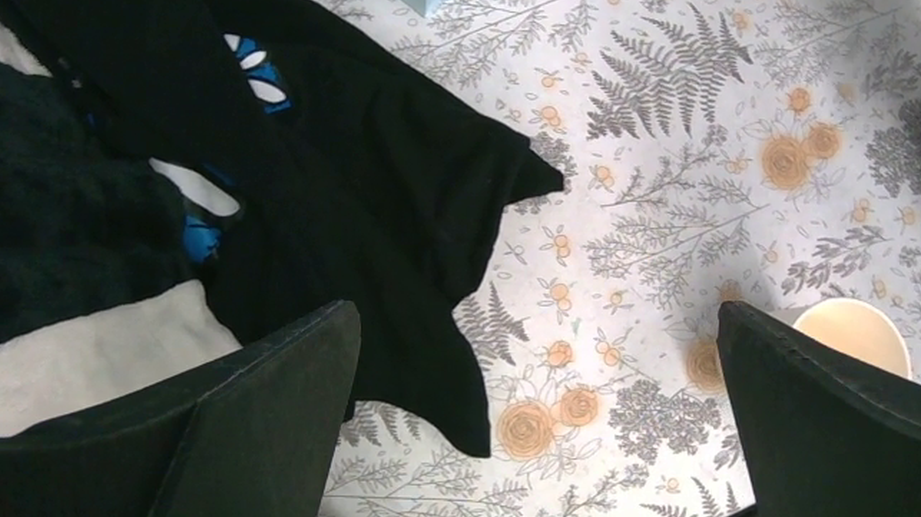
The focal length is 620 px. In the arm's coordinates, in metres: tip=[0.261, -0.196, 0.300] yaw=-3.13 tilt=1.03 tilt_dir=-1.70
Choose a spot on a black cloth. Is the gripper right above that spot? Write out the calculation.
Black cloth: pixel (371, 172)
Going straight down, the gripper lands at: (454, 313)
Error right in the picture ≈ -0.057 m
Error up in the picture ≈ 0.090 m
Picture right, in the arm's axes = (cos(yaw), sin(yaw)) = (cos(-3.13), sin(-3.13)) = (-1.000, -0.012)
Picture up, in the arm's axes = (-sin(yaw), cos(yaw)) = (0.012, -1.000)
Move = error right × picture right + error up × picture up = -0.057 × (-1.000, -0.012) + 0.090 × (0.012, -1.000) = (0.058, -0.089) m
Target = tip + move = (0.261, -0.196) + (0.058, -0.089) = (0.319, -0.285) m
Distance to move = √(0.058² + (-0.089)²) = 0.106 m
Lined up (within 0.02 m)? 0.106 ≥ 0.02, so no
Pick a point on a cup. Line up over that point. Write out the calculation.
Cup: pixel (844, 322)
Going straight down, the gripper lands at: (454, 313)
Error right in the picture ≈ 0.234 m
Error up in the picture ≈ -0.007 m
Picture right, in the arm's axes = (cos(yaw), sin(yaw)) = (cos(-3.13), sin(-3.13)) = (-1.000, -0.012)
Picture up, in the arm's axes = (-sin(yaw), cos(yaw)) = (0.012, -1.000)
Move = error right × picture right + error up × picture up = 0.234 × (-1.000, -0.012) + (-0.007) × (0.012, -1.000) = (-0.234, 0.004) m
Target = tip + move = (0.261, -0.196) + (-0.234, 0.004) = (0.027, -0.192) m
Distance to move = √((-0.234)² + 0.004²) = 0.234 m
Lined up to begin with (within 0.02 m)? 0.234 ≥ 0.02, so no
